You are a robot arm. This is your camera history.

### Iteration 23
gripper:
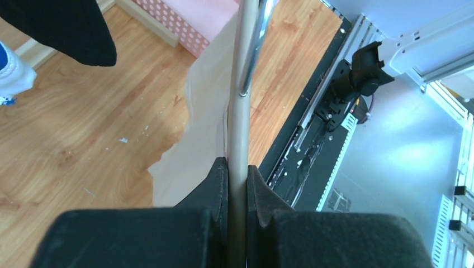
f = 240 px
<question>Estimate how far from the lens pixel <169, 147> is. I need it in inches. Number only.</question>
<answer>17</answer>
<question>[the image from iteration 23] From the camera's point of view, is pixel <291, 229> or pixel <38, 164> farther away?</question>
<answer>pixel <38, 164></answer>

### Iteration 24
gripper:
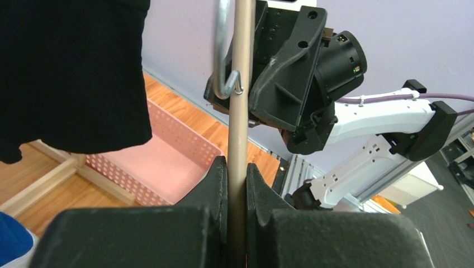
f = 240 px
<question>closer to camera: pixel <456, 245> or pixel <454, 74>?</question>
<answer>pixel <454, 74></answer>
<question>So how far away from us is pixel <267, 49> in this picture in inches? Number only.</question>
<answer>8</answer>
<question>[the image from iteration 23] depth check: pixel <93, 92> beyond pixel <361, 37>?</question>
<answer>no</answer>
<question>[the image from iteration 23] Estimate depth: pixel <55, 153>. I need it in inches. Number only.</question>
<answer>14</answer>

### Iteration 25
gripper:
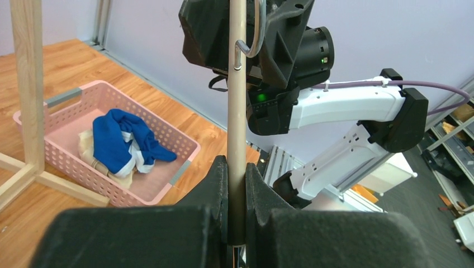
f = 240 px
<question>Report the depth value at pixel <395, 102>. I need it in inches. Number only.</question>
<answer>14</answer>
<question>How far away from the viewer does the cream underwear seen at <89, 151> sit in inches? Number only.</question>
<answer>18</answer>
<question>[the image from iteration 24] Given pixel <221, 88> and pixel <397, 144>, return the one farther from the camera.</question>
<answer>pixel <397, 144></answer>
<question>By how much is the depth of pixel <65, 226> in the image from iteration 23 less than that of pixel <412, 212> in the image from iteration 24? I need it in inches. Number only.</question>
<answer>101</answer>

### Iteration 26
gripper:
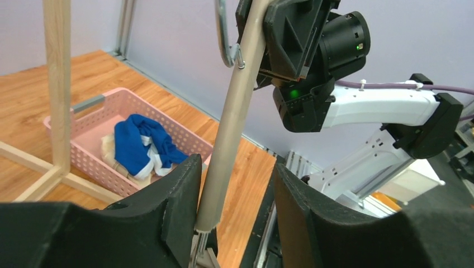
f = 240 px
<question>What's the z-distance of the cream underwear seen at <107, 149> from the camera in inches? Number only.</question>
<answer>20</answer>
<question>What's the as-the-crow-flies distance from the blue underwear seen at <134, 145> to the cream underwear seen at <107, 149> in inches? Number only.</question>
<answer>3</answer>
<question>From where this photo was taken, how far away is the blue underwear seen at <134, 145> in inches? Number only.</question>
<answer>18</answer>
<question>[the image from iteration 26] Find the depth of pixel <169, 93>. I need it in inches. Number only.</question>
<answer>32</answer>
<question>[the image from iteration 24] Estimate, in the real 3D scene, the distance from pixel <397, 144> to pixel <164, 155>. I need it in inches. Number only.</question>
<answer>21</answer>
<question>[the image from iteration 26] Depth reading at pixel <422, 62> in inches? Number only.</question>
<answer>24</answer>
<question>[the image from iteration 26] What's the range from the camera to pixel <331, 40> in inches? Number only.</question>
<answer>11</answer>
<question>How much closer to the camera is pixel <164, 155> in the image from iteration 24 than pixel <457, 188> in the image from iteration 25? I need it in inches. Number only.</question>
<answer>122</answer>
